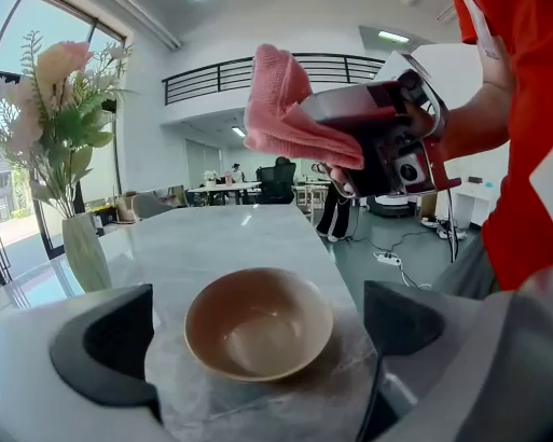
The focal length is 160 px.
**What distance separates point [180, 220] from the camera? Use metres.**
0.620 meters

**What is the distance between point [180, 220] and point [211, 86], measured point to point? Use metres.**
4.074 meters

**How far does point [242, 220] lie from the point of view of this shot? Use metres.**
0.602 meters

**How far is point [293, 224] from where the picture was taken? Use metres.**
0.531 meters

**Find the depth of point [211, 86]. Use metres.**
2.950 meters

**Is point [299, 261] farther from the camera than point [129, 143], or is it the other way around?**
point [129, 143]

**What distance is point [219, 162] from the camera at? Use metres.**
5.466 meters

